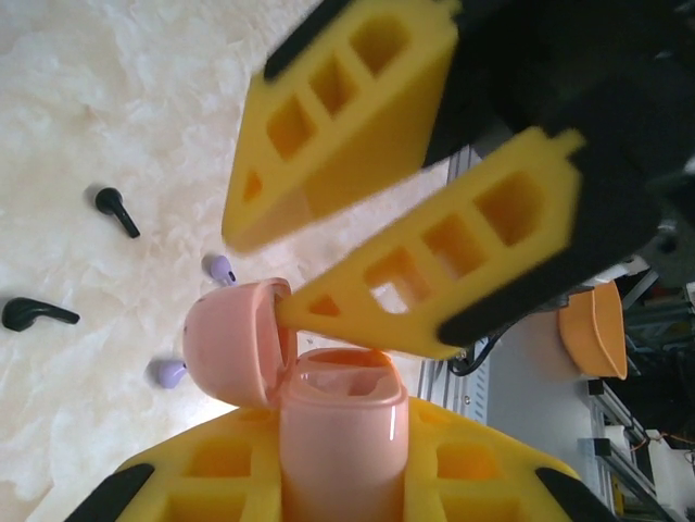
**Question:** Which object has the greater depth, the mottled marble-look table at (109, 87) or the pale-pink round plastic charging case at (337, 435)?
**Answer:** the mottled marble-look table

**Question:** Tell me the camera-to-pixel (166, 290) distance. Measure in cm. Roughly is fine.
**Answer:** 27 centimeters

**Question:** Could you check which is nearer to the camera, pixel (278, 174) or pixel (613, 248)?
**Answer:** pixel (613, 248)

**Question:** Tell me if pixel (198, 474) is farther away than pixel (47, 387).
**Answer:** nope

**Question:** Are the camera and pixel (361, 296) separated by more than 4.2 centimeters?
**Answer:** yep

